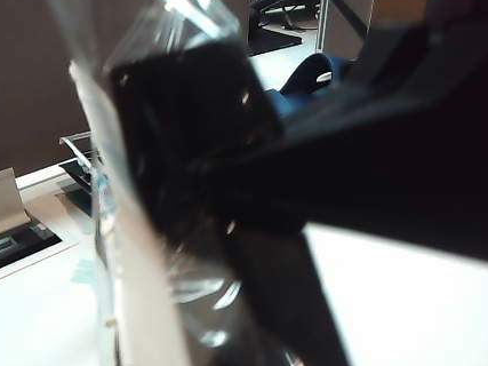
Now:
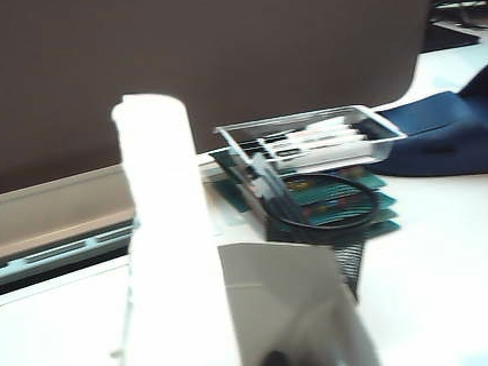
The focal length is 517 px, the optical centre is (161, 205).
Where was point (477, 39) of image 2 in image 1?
[299, 40]
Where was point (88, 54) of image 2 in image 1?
out of view
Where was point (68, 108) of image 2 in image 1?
out of view
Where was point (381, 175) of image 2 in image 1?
hidden
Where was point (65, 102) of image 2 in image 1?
out of view
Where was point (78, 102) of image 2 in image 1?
out of view
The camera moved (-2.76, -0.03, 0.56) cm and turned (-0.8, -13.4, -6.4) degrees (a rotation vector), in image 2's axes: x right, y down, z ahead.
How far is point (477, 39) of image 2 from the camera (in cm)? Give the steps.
Match in image 1: (299, 40)
Lens distortion: small
With the camera's turn undone = (299, 40) rotated by (0.8, 13.4, 6.4) degrees = (462, 40)
Parallax in x = 462 - 477 = -15 px
Pixels from centre = 462 - 161 = 301 px
Depth = (focal length * move right - pixels from centre * move ahead) / parallax = (517 * (-2.76) - 301 * 0.56) / (-15) = (-1426.92 - 168.56) / (-15) = -1595.48 / (-15) = 106.4 cm
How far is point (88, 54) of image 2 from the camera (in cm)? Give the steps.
Match in image 1: out of view, so can't triangulate
Estimated depth ~ 55.4 cm
